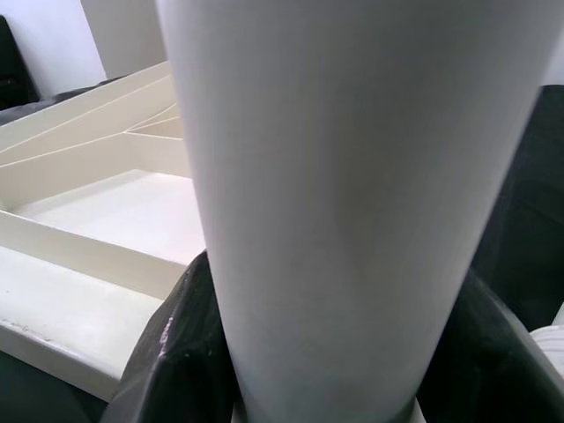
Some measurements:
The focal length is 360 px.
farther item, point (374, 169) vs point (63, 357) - Point (63, 357)
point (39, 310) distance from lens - 15.4 cm
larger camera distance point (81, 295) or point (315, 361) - Point (81, 295)
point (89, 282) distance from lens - 16.7 cm
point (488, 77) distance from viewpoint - 4.2 cm
